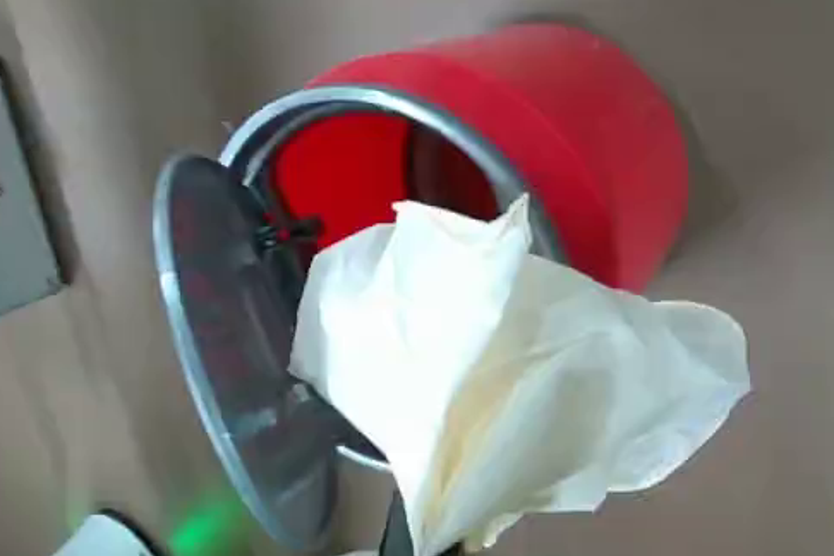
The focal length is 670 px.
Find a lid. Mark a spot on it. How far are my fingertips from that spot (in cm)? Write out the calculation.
Where the fingertips would meet: at (434, 517), depth ≈ 15.6 cm
Lid: at (230, 280), depth ≈ 23.2 cm
Ahead = object depth - fingertip depth = 23.2 - 15.6 = 7.6 cm
Right of the fingertips ≈ -7.5 cm
Down from the fingertips ≈ -5.6 cm
Straight-line distance = √(ahead² + right² + down²) = √(7.6² + (-7.5)² + (-5.6)²) = 12.1 cm
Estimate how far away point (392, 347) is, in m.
0.140
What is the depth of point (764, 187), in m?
0.373
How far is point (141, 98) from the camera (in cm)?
55.5
